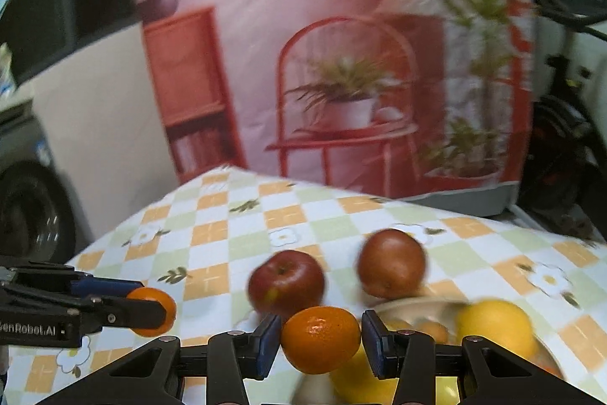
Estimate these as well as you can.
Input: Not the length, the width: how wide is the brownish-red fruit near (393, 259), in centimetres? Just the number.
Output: 6.0
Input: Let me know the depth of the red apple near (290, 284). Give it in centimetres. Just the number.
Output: 24.3
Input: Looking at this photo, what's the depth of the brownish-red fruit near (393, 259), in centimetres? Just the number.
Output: 25.9
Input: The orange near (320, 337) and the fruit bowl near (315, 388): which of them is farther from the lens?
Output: fruit bowl
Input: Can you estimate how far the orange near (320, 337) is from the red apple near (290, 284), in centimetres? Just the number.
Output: 11.8
